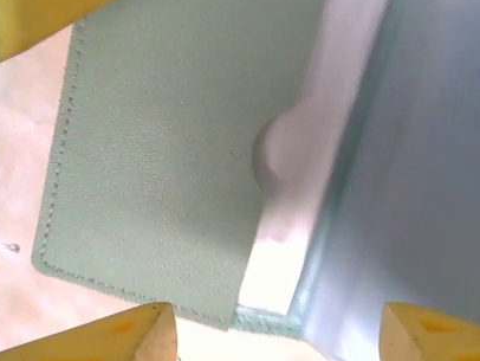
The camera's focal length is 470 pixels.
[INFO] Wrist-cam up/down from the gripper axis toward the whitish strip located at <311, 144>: up
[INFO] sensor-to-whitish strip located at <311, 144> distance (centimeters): 12.4
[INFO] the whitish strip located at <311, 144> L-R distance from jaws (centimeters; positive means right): +0.9
